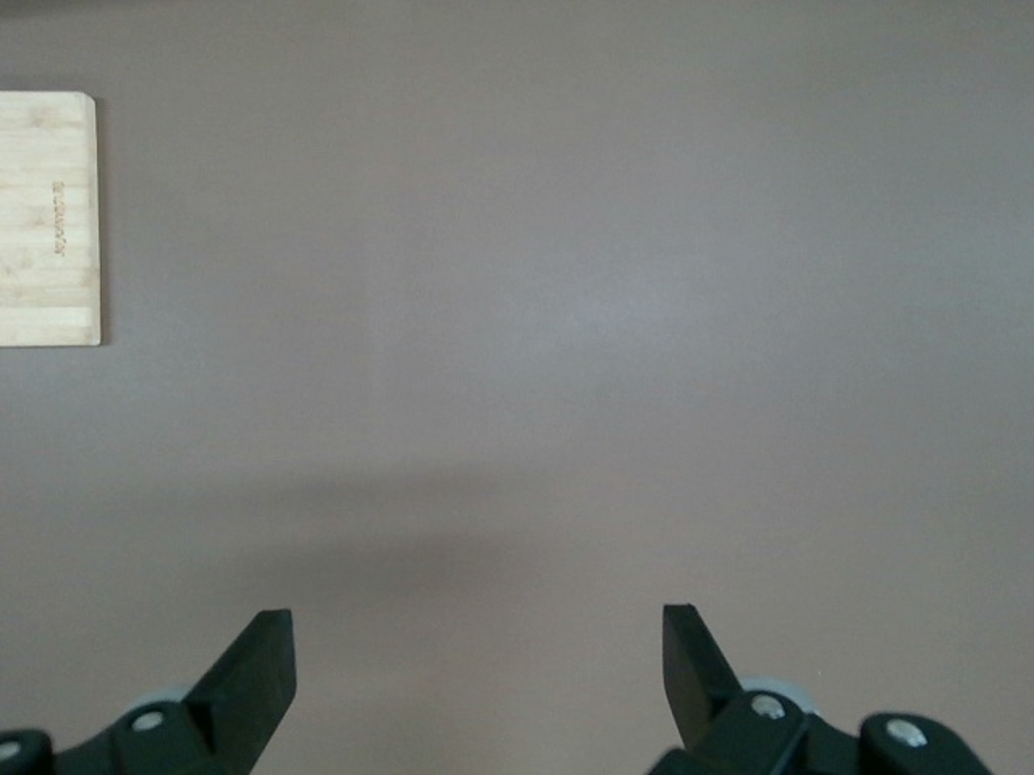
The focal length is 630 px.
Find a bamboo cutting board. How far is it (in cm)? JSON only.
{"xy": [50, 218], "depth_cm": 58.5}
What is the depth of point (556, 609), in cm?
61.6
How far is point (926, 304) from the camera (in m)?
0.611
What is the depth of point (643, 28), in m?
0.602
